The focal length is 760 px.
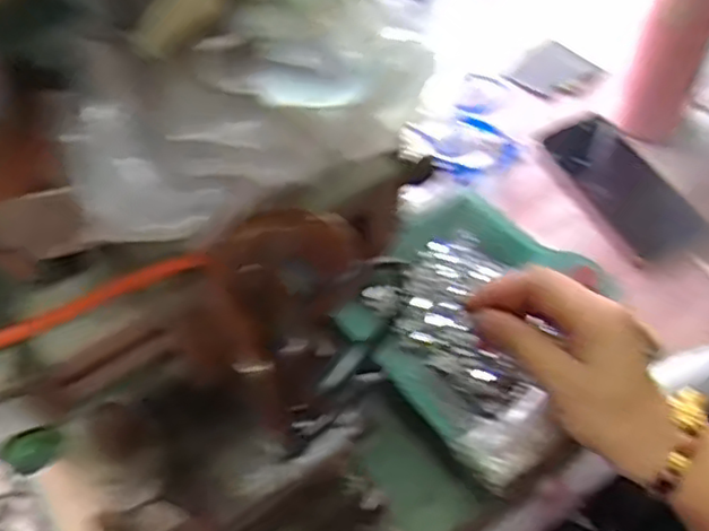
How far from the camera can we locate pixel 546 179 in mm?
656

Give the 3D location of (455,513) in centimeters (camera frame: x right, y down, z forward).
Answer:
(5.9, 14.6, 44.3)

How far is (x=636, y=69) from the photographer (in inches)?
25.00

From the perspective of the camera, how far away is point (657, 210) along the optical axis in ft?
2.06

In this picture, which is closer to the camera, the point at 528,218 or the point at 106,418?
the point at 106,418

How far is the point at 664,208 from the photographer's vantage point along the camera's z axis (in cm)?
63.1

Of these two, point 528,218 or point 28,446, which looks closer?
point 28,446

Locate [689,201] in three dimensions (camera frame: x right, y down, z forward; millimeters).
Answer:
(286, -54, 640)

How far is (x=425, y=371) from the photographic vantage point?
47.8cm

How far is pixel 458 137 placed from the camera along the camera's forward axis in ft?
2.25

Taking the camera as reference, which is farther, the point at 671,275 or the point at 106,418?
the point at 671,275

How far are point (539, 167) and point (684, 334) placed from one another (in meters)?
0.19

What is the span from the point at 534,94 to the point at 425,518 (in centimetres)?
45.1

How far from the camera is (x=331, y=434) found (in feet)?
1.04

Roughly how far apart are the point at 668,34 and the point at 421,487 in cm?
40.5

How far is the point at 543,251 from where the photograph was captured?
527 mm

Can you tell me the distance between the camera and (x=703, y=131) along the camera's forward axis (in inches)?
27.13

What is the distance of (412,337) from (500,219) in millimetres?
113

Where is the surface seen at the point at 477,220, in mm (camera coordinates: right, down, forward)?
(89, -32, 544)

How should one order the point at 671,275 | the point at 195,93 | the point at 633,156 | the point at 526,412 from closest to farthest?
the point at 195,93
the point at 526,412
the point at 671,275
the point at 633,156

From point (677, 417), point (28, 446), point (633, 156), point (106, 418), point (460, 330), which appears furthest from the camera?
point (633, 156)

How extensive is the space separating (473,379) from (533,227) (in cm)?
20.9

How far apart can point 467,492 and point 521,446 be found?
43 millimetres
